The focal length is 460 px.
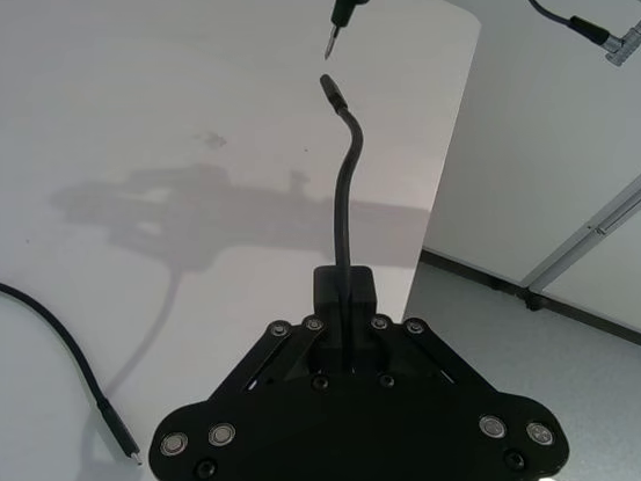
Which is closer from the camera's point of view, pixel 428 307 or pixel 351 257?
pixel 351 257

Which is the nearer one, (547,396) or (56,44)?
(56,44)

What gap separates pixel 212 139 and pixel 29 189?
15.0 centimetres

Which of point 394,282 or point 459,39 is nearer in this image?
point 394,282

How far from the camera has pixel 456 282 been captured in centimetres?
145.6

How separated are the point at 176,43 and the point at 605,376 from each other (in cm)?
149.1

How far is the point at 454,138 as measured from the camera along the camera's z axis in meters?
1.059

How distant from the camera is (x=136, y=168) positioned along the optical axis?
0.378 meters

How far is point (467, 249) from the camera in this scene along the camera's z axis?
1349 mm

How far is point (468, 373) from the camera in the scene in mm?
129

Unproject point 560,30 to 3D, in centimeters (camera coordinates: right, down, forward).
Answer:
(42.2, -37.0, 79.8)

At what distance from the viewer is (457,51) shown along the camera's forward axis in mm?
608

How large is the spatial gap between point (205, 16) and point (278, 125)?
0.186m

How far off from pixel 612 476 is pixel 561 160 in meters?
0.881

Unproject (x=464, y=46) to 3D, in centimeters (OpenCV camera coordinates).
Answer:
(19.5, -26.3, 62.0)

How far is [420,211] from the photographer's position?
1.382ft

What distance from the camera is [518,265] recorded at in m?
1.326
